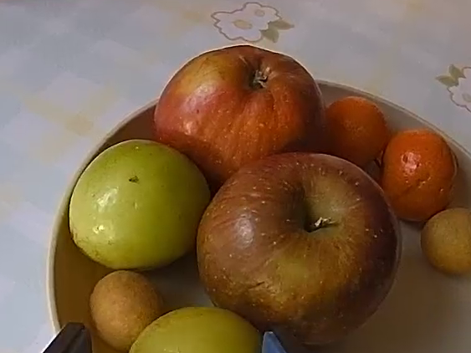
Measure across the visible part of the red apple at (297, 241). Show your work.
Physical size ≈ 6.2 cm
Opposite edges: (216, 194), (387, 293)
Size in pixels = √((387 - 216)² + (293 - 194)²) = 198 px
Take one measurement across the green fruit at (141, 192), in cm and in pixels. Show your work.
Physical size ≈ 4.5 cm
Opposite edges: (115, 269), (159, 143)
Size in pixels = √((159 - 115)² + (269 - 143)²) = 133 px
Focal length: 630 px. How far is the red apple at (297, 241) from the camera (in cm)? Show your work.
Distance from the camera = focal length × physical size / size in pixels = 630 × 6.2 / 198 = 19.7 cm
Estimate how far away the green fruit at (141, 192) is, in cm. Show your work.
Distance from the camera = focal length × physical size / size in pixels = 630 × 4.5 / 133 = 21.3 cm
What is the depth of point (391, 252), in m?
0.187
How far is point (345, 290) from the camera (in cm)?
17.8
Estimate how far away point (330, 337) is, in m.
0.186
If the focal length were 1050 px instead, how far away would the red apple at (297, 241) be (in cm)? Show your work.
Distance from the camera = focal length × physical size / size in pixels = 1050 × 6.2 / 198 = 32.9 cm
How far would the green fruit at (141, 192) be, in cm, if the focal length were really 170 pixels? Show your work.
Distance from the camera = focal length × physical size / size in pixels = 170 × 4.5 / 133 = 5.8 cm
